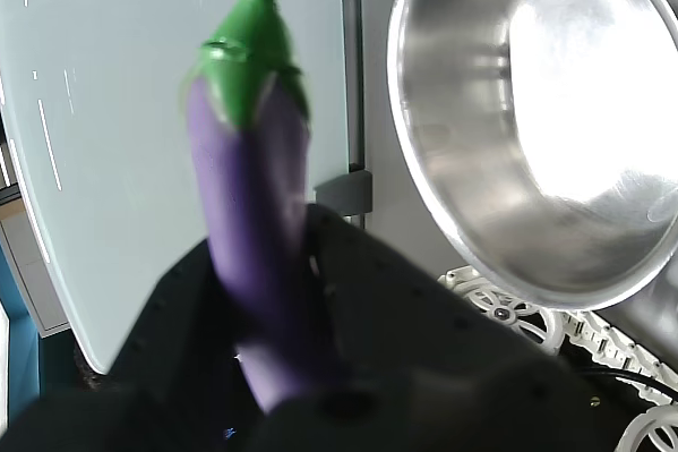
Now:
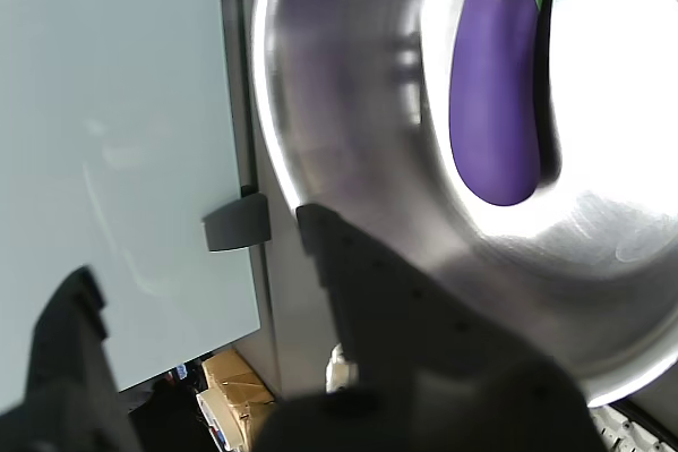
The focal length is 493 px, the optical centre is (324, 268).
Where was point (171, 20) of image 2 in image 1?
[300, 15]
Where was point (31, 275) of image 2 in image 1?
[154, 219]
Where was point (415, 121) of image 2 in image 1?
[504, 108]
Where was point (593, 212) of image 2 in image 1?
[631, 184]
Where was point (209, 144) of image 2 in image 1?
[326, 123]
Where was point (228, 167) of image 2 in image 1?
[340, 145]
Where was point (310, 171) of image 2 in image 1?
[426, 138]
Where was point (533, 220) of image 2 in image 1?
[588, 189]
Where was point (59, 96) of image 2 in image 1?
[200, 67]
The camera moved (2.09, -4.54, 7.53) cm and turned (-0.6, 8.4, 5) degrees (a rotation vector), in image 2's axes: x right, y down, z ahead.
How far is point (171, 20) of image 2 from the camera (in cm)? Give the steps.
Same point in image 1: (300, 15)
Lens distortion: too large to triangulate
Depth by eye ≈ 37.1 cm
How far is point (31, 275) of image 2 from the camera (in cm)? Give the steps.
Same point in image 1: (154, 219)
Lens distortion: too large to triangulate
Depth by eye ≈ 39.6 cm
